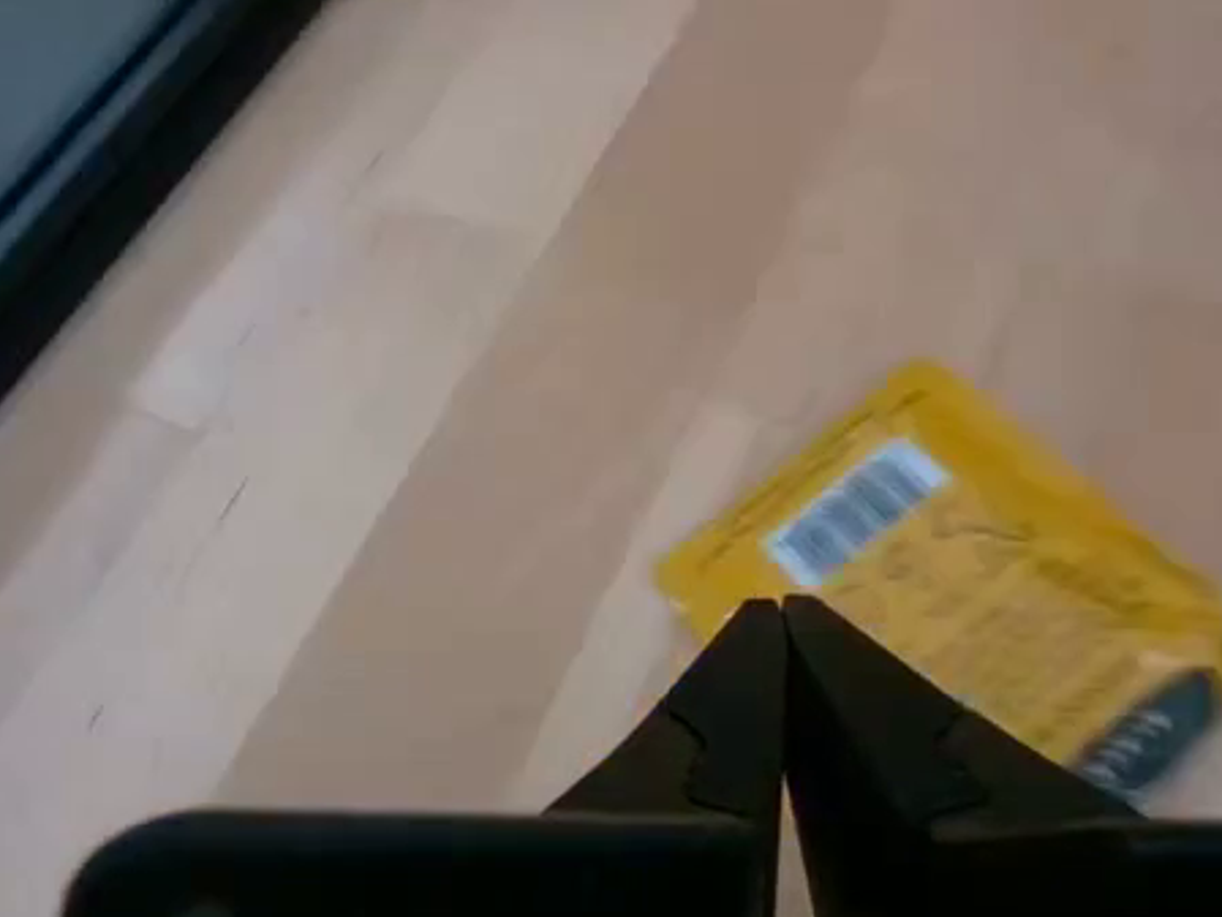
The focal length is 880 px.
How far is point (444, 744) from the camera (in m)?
0.149
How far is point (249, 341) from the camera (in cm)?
19.2
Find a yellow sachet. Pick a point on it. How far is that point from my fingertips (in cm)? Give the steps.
Where the fingertips would meet: pixel (759, 650), depth ≈ 11.0 cm
Yellow sachet: pixel (926, 523), depth ≈ 14.9 cm
Ahead = object depth - fingertip depth = 14.9 - 11.0 = 3.9 cm
Right of the fingertips ≈ 3.2 cm
Down from the fingertips ≈ -1.4 cm
Total distance = √(ahead² + right² + down²) = √(3.9² + 3.2² + (-1.4)²) = 5.2 cm
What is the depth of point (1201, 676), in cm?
13.1
